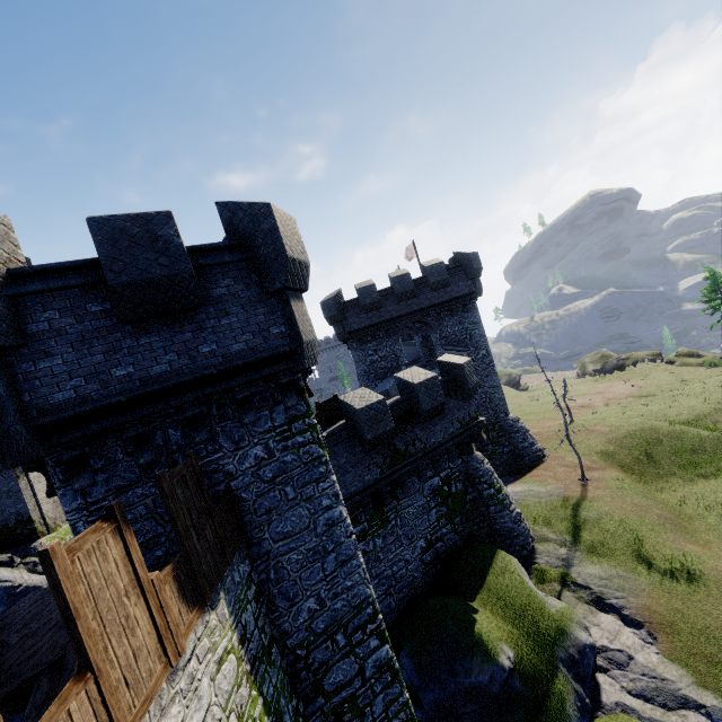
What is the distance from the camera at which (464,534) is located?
17219mm

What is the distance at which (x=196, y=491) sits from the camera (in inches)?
252

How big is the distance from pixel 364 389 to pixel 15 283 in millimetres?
11347

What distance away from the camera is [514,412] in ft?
152

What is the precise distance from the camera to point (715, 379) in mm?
35156

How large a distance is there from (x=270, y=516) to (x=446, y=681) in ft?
32.6

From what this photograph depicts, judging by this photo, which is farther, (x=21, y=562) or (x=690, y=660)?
(x=21, y=562)

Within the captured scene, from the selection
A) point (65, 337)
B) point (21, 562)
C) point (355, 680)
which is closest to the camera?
point (65, 337)

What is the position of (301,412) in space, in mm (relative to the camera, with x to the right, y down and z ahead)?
(-1402, 1215, 8547)

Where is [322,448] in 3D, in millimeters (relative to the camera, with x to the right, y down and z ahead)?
(-939, 2110, 8711)

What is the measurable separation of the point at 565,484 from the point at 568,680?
38.8 feet

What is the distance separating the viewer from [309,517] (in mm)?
8352

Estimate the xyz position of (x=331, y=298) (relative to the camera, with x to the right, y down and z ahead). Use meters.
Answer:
(-2.08, -4.37, 25.17)

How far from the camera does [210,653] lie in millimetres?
5379

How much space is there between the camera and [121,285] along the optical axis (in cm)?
620

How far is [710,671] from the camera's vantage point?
36.3 ft

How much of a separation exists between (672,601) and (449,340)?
17573mm

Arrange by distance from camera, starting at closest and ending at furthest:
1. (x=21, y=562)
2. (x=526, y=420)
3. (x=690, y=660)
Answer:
1. (x=690, y=660)
2. (x=21, y=562)
3. (x=526, y=420)

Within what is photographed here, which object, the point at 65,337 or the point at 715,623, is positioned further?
the point at 715,623

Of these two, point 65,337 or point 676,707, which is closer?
point 65,337

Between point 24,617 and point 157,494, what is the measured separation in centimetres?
312

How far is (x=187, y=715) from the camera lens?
15.0 ft

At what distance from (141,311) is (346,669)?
9018 mm
